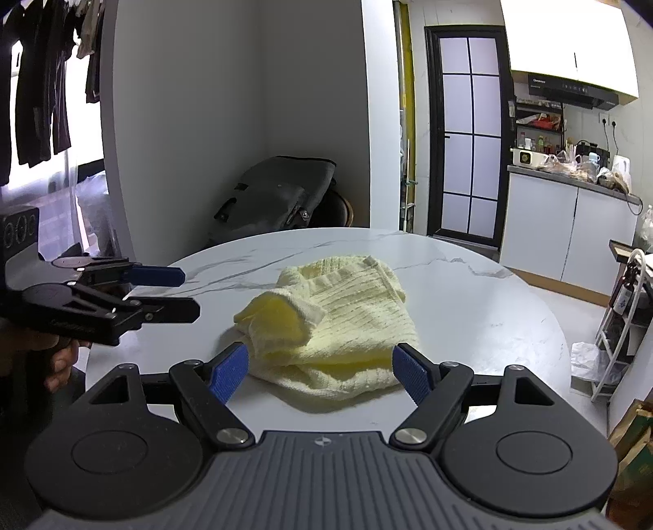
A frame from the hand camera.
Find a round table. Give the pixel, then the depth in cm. (469, 294), 35.1cm
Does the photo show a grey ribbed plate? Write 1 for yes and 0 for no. 1
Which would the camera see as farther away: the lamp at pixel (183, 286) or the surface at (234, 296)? Not found
